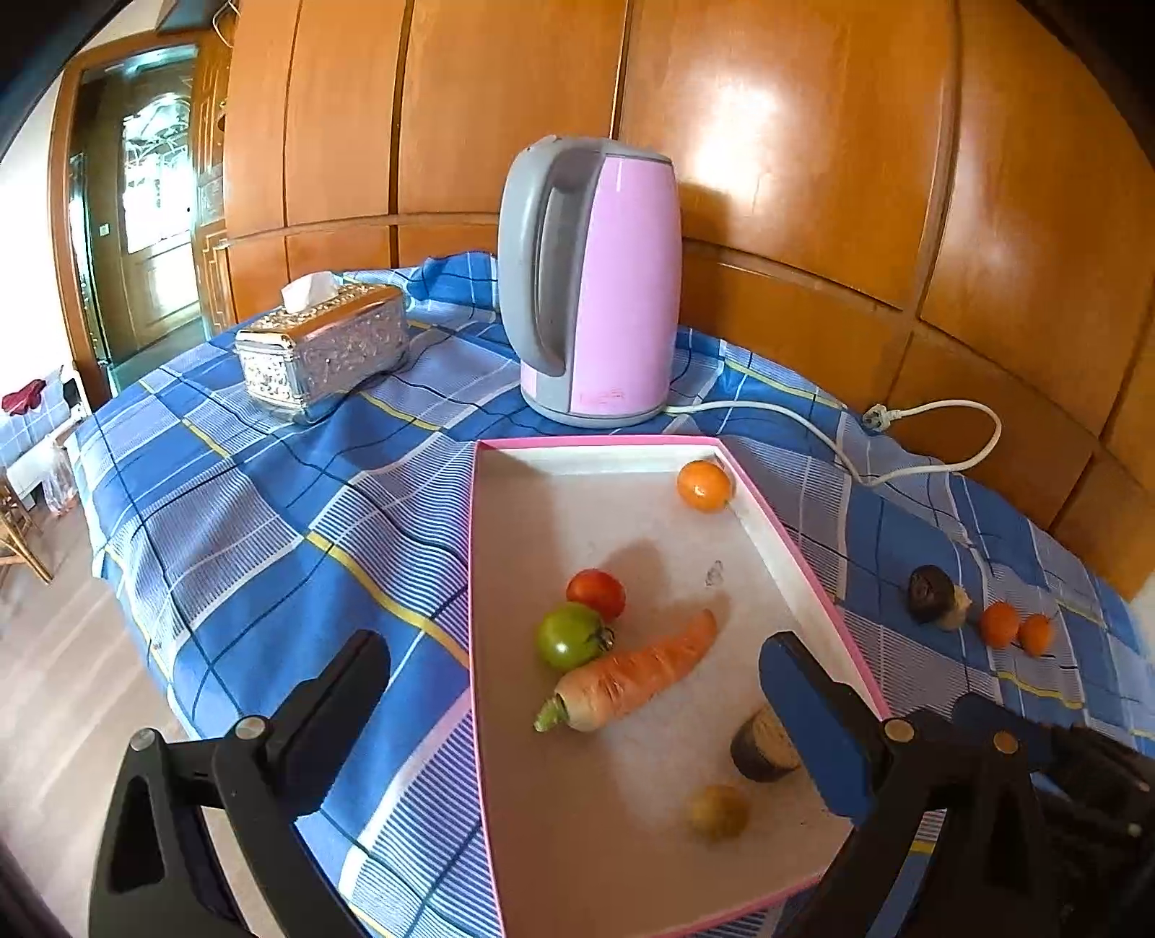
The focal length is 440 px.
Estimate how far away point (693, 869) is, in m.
0.130
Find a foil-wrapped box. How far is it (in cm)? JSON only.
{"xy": [302, 359], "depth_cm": 33.0}
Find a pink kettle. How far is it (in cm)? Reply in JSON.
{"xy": [591, 223], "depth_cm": 27.0}
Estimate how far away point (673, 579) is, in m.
0.254
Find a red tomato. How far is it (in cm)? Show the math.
Pixel: (591, 587)
Edges: (572, 577), (623, 607)
Apparent span = √((623 - 572)² + (607 - 577)²) = 59 px
Physical span ≈ 3.0 cm
Distance = focal length × physical span / apparent span = 440 × 3.0 / 59 = 22.4 cm
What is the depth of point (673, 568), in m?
0.261
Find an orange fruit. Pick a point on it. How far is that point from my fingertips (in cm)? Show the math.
Where the fingertips would meet: at (572, 618), depth ≈ 13.1 cm
Orange fruit: at (704, 483), depth ≈ 29.2 cm
Ahead = object depth - fingertip depth = 29.2 - 13.1 = 16.1 cm
Right of the fingertips ≈ 8.9 cm
Down from the fingertips ≈ -4.8 cm
Straight-line distance = √(ahead² + right² + down²) = √(16.1² + 8.9² + (-4.8)²) = 19.0 cm
